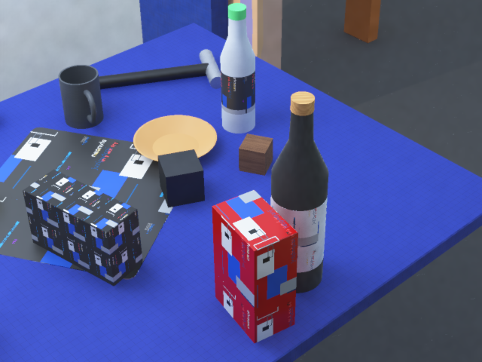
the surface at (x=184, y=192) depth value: 1.40 meters
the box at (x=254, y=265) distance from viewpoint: 1.10 meters
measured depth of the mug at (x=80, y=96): 1.55 meters
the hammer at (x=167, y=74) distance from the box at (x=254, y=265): 0.70 meters
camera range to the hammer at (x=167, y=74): 1.71 meters
